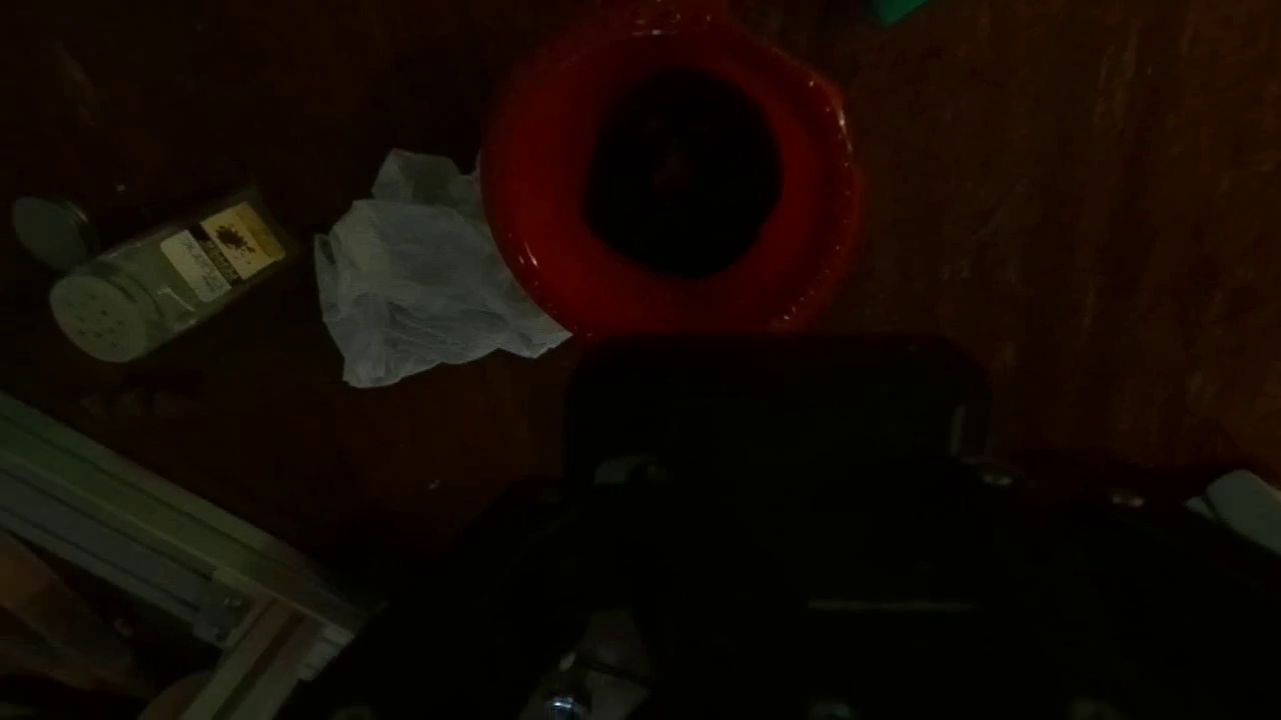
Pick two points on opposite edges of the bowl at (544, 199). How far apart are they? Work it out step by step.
Real size ~ 14.7 cm
Opposite edges: (479, 175), (853, 161)
Apparent size = sqrt((853 - 479)**2 + (175 - 161)**2) = 374 px
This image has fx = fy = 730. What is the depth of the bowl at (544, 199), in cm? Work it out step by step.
Depth = focal length * real size / apparent size = 730 * 14.7 / 374 = 28.7 cm
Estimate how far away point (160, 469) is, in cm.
50.3
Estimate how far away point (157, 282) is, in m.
0.307
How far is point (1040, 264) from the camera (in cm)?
32.0
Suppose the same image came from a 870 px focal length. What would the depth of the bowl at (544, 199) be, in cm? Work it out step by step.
Depth = focal length * real size / apparent size = 870 * 14.7 / 374 = 34.2 cm
